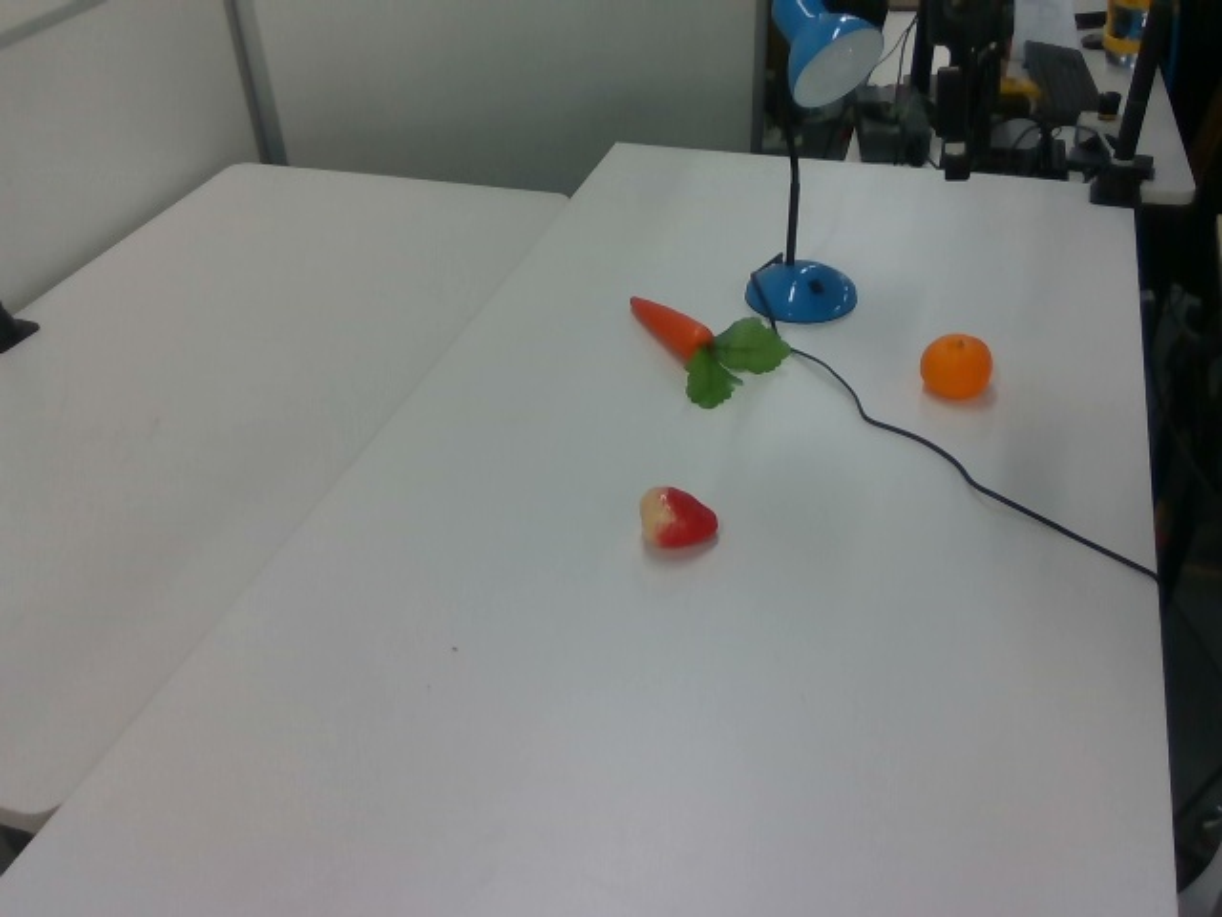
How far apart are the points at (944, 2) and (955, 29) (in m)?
0.024
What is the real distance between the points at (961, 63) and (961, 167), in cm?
8.7
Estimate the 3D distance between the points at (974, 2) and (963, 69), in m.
0.057
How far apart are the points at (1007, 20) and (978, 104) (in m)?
0.071
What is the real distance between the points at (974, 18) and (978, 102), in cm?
7.0
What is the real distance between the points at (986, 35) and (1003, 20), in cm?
1.9
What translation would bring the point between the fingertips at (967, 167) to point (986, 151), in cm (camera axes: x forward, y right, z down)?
2.6, 2.6, -2.1
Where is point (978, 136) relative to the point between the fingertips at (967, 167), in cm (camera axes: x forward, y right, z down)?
2.3, 1.8, -3.5
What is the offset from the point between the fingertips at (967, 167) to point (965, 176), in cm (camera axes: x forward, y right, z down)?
-4.2, -1.5, 1.9
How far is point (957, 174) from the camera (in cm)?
104.3
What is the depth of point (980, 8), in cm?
98.8
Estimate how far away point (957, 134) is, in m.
1.009
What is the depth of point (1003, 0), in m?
0.990
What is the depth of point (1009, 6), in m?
0.996
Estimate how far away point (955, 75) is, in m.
0.990
